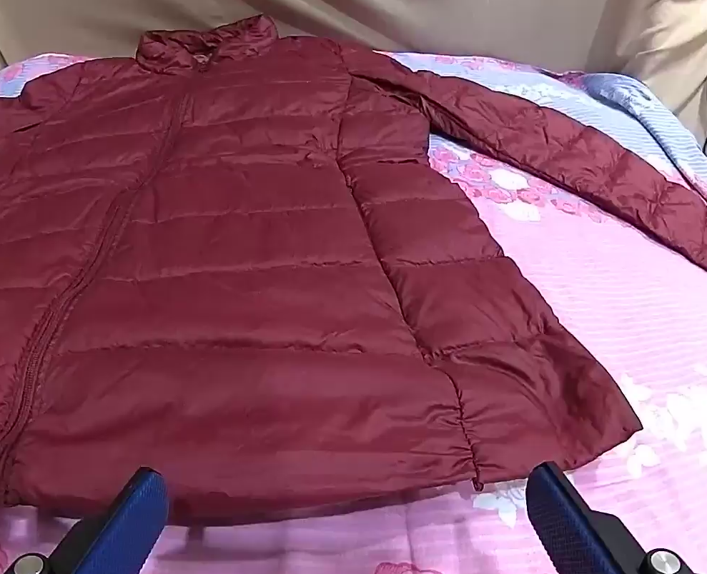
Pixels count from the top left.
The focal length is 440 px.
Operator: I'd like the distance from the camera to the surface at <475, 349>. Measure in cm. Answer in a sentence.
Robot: The camera is separated from the surface at <475, 349> by 33.6 cm.
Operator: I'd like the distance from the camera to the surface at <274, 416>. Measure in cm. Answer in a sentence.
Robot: The camera is separated from the surface at <274, 416> by 26.6 cm.
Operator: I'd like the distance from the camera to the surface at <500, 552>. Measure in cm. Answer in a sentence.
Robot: The camera is separated from the surface at <500, 552> by 23.5 cm.
